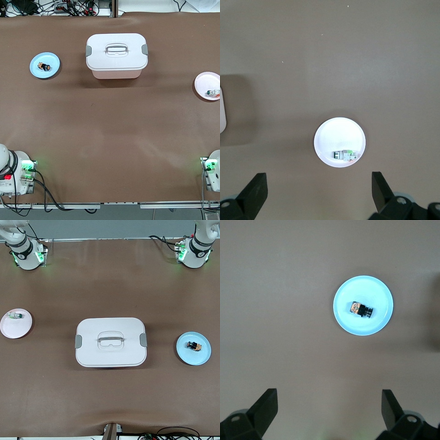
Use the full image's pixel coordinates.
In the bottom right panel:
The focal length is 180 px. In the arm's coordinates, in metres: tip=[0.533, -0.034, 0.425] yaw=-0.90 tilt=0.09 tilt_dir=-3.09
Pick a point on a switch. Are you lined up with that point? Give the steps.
Switch: at (362, 309)
Spot straight below the gripper: (344, 329)
Offset right in the image: about 0.057 m
Offset up in the image: about 0.067 m
Image right, in the arm's axes = (cos(yaw), sin(yaw)) = (cos(-0.90), sin(-0.90)) = (0.622, -0.783)
Image up, in the arm's axes = (-sin(yaw), cos(yaw)) = (0.783, 0.622)
Move = offset right * image right + offset up * image up = 0.057 * (0.622, -0.783) + 0.067 * (0.783, 0.622) = (0.088, -0.003) m
New position = tip + move = (0.533, -0.034) + (0.088, -0.003) = (0.621, -0.037) m
Length of the move = sqrt(0.088^2 + (-0.003)^2) = 0.088 m
Lined up (within 0.02 m)? 0.088 >= 0.02, so no
